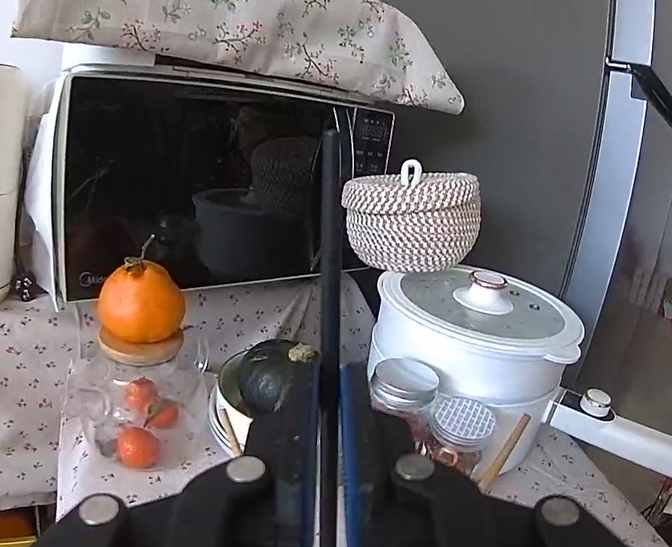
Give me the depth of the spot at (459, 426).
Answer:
378 mm
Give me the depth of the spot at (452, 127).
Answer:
783 mm
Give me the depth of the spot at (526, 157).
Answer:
684 mm
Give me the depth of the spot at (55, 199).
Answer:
412 mm
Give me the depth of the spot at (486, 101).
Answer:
724 mm
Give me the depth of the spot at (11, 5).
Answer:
521 mm
